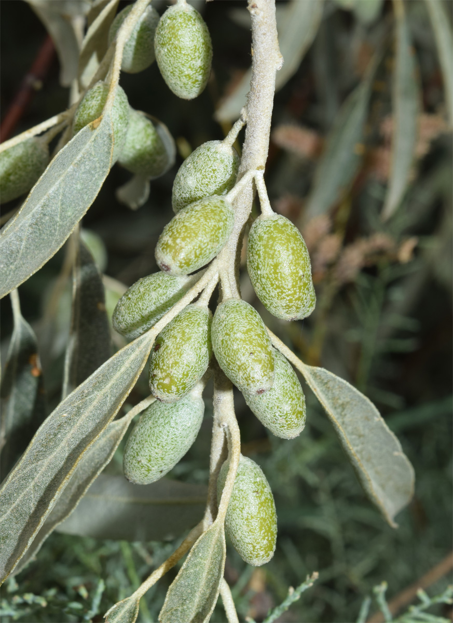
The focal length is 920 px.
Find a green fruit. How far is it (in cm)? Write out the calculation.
Position in the image: (249, 512)
Edge pixels: (241, 455), (258, 566)
Span in the image = sqrt((258 - 241)^2 + (566 - 455)^2) = 112 px
Actual span: about 1.2 cm
Distance = focal length * actual span / span in the image = 920 * 1.2 / 112 = 9.9 cm
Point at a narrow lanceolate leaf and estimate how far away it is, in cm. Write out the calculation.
Position in the image: (402, 118)
Edge pixels: (387, 217), (402, 13)
Span in the image = sqrt((402 - 387)^2 + (217 - 13)^2) = 205 px
Actual span: about 4.1 cm
Distance = focal length * actual span / span in the image = 920 * 4.1 / 205 = 18.4 cm
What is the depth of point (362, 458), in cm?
11.8
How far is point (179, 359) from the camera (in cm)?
9.8
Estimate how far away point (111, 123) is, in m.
0.104
